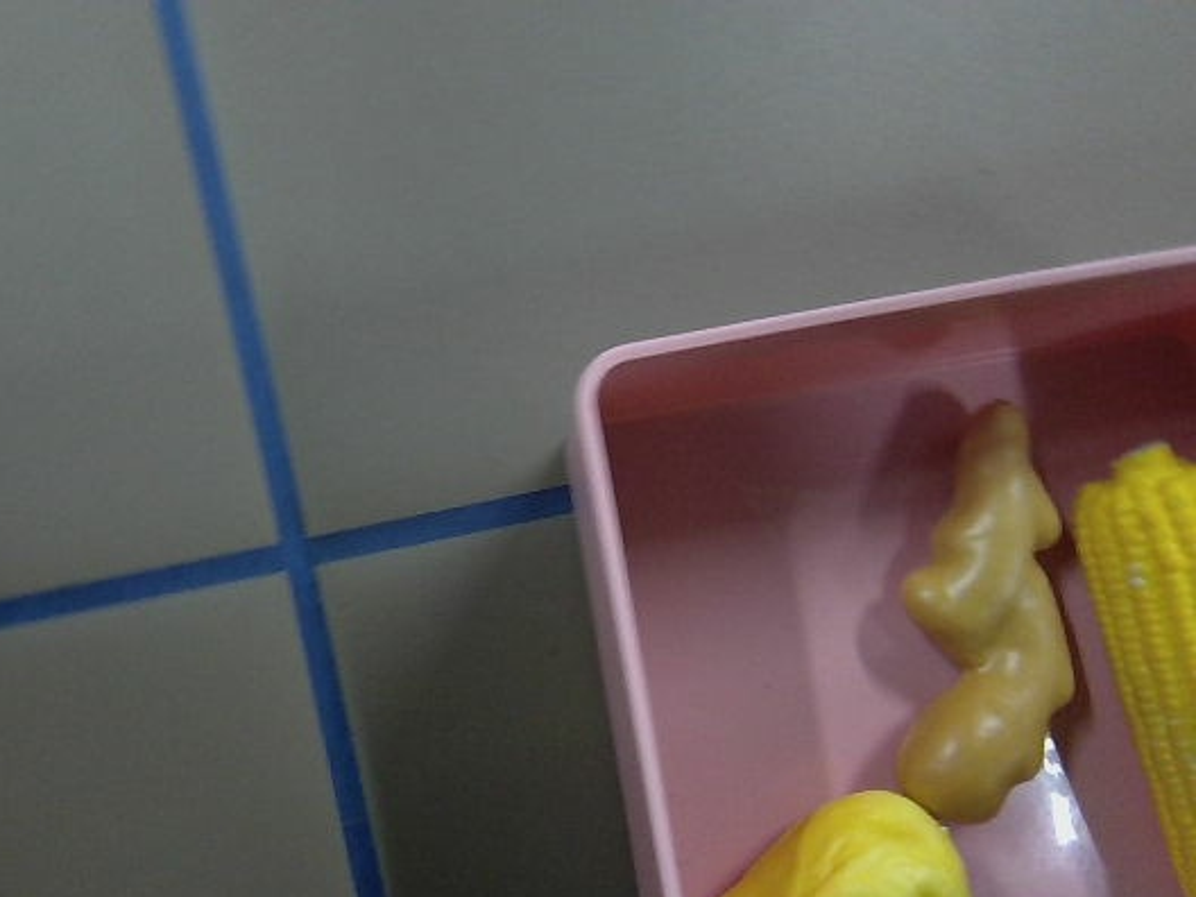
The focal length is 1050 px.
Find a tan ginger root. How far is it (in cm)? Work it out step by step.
Pixel: (981, 599)
Opposite edges: (982, 822), (993, 405)
Size in the image = √((993 - 982)² + (822 - 405)²) = 417 px
True size ≈ 13.6 cm
Distance from the camera = focal length · true size / size in the image = 1050 · 13.6 / 417 = 34.2 cm
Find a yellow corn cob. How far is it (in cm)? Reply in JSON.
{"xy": [1138, 515], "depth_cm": 32.6}
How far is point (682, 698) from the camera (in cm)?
35.7
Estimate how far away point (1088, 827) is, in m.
0.365
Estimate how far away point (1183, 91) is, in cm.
36.2
